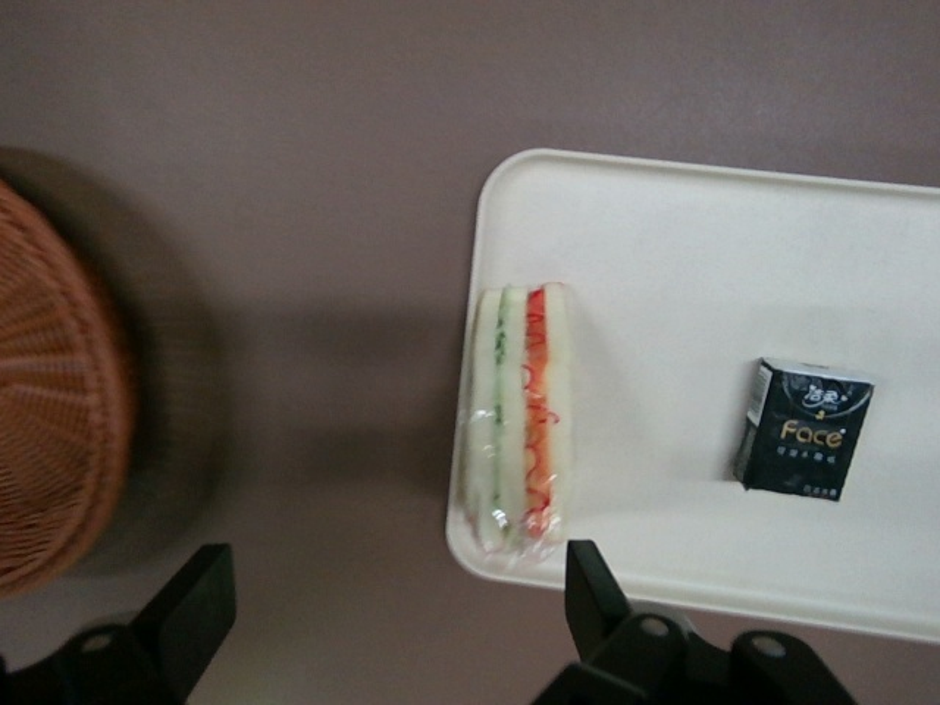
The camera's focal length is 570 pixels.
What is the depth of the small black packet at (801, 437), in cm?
32.3
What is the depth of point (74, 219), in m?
0.35
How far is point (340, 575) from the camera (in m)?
0.40
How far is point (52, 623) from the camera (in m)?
0.43
